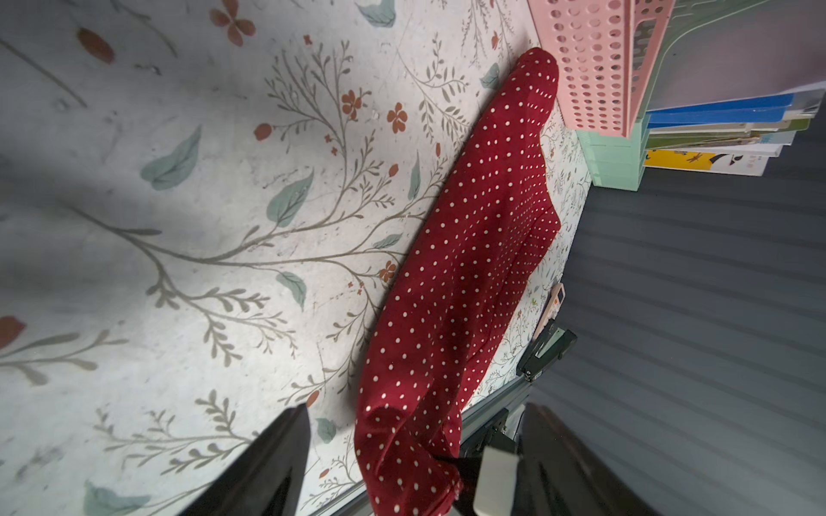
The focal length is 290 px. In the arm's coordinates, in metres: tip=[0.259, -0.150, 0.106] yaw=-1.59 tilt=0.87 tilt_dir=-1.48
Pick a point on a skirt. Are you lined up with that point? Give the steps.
Skirt: at (469, 268)
Where the gripper would land if it went straight down: (276, 315)
Offset right in the image: about 0.176 m
Offset up in the image: about -0.031 m, ignoring height (the point only appears above the landing spot because of the viewpoint)
Image right, in the arm's axes = (cos(yaw), sin(yaw)) = (cos(-1.59), sin(-1.59)) = (-0.019, -1.000)
Image up, in the arm's axes = (-sin(yaw), cos(yaw)) = (1.000, -0.019)
Move = offset right * image right + offset up * image up = 0.176 * (-0.019, -1.000) + (-0.031) * (1.000, -0.019) = (-0.034, -0.175) m
Target = tip + move = (0.259, -0.150) + (-0.034, -0.175) = (0.225, -0.325) m
Length of the move = sqrt((-0.034)^2 + (-0.175)^2) = 0.178 m
Lined up (within 0.02 m)? 0.178 >= 0.02, so no
